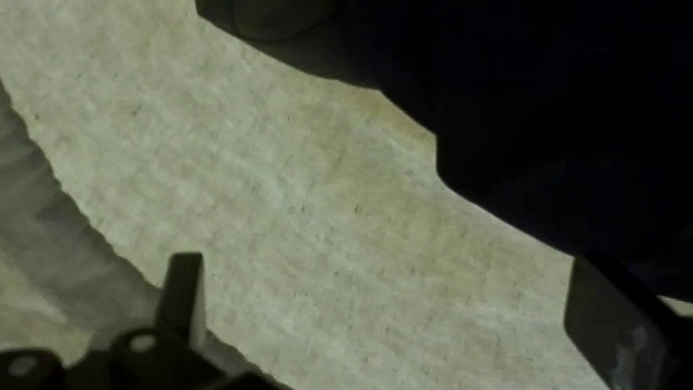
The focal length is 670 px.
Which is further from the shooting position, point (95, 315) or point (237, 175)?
point (237, 175)

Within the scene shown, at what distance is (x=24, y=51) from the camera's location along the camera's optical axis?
0.205 metres

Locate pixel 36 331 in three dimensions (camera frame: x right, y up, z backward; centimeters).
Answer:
(-8.3, -3.7, -17.2)

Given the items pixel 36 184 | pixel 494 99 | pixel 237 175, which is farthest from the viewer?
pixel 237 175

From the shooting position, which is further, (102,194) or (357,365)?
(357,365)

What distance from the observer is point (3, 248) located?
0.166 m

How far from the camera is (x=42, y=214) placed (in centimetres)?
17.1

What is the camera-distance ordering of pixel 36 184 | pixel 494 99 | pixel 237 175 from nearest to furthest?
1. pixel 36 184
2. pixel 494 99
3. pixel 237 175

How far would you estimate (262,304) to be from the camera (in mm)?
242

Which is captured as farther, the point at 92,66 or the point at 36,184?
the point at 92,66

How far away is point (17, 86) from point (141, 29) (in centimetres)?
5.0

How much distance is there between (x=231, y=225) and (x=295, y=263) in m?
0.029

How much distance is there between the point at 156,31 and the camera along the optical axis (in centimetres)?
23.6

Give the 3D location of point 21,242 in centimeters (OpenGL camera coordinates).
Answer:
(-8.5, -1.2, -16.8)

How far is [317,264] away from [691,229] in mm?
122

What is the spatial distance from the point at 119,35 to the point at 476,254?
166mm

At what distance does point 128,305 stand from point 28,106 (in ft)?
0.234

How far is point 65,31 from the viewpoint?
216 mm

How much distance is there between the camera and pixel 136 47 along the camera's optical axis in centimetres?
23.2

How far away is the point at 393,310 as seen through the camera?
266 millimetres

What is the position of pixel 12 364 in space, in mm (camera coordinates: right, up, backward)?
(-53, -27, -101)

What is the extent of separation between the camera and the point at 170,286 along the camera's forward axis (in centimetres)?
13.5

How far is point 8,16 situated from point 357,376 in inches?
6.78
